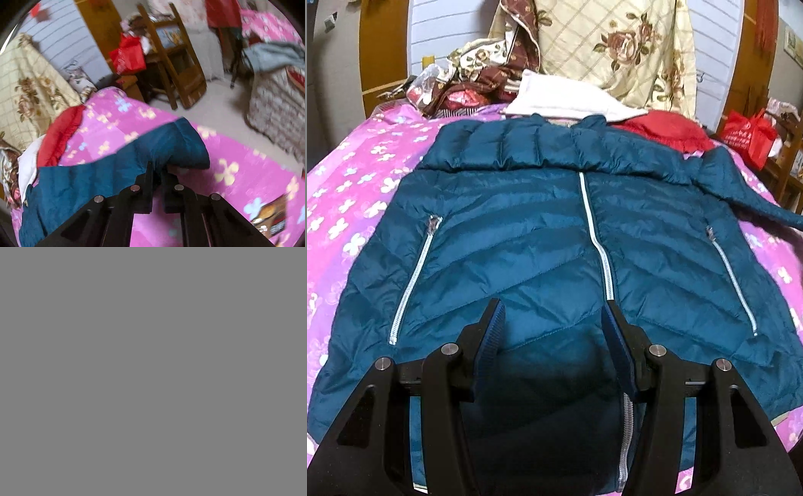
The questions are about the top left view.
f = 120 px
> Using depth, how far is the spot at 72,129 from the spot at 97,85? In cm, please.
50.5 centimeters
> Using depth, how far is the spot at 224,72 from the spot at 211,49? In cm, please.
42.6 centimeters
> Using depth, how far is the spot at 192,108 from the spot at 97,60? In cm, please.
96.9 centimeters
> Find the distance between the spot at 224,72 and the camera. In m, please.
1.156 meters
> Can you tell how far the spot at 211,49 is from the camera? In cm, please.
87.7 centimeters
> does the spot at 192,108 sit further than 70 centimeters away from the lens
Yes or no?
Yes
